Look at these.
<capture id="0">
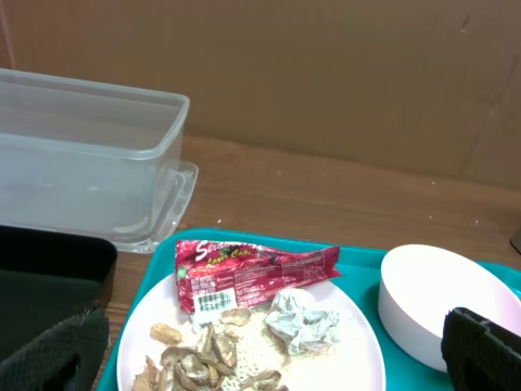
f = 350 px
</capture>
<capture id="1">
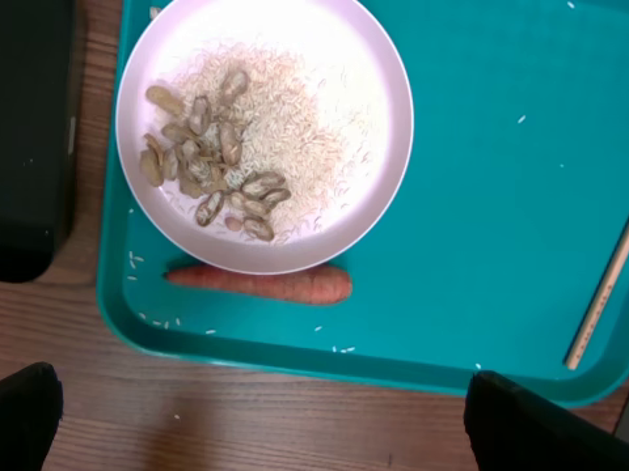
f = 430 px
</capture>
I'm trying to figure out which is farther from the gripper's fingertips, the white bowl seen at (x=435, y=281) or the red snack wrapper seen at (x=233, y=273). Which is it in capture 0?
The white bowl.
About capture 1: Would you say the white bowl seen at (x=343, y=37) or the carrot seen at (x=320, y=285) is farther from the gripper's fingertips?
The white bowl.
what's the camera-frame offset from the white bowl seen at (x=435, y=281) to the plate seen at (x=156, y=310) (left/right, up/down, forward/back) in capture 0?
Left by 251 mm, then down by 3 mm, then back by 76 mm.
